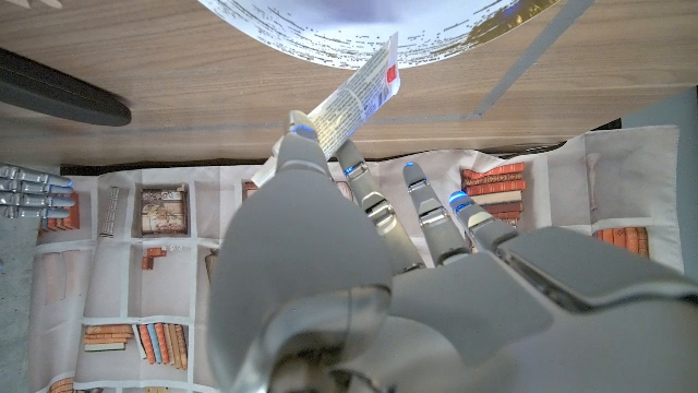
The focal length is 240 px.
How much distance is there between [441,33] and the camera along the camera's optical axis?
192 mm

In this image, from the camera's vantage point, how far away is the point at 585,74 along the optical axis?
0.259 metres

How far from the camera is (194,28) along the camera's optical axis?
204 mm

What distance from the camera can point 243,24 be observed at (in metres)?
0.181

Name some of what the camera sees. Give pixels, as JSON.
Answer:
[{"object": "toothpaste", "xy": [354, 100]}]

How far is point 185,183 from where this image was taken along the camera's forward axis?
26.12 inches

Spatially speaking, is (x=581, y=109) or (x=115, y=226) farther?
(x=115, y=226)

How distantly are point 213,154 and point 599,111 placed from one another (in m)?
0.741

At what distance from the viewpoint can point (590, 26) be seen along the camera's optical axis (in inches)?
7.68

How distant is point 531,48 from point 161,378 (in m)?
0.984

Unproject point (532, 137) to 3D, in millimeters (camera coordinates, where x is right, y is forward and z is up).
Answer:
(344, 455, 124)

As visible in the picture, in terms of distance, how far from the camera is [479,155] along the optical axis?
531mm

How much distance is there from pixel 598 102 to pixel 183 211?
871 millimetres

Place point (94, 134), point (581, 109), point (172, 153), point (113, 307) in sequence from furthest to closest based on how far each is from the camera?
1. point (113, 307)
2. point (172, 153)
3. point (94, 134)
4. point (581, 109)

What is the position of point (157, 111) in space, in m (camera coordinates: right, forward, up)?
(-0.290, 0.363, 0.134)

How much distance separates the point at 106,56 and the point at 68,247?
774 millimetres

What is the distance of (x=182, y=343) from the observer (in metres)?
0.658

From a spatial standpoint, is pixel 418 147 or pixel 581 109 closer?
pixel 581 109
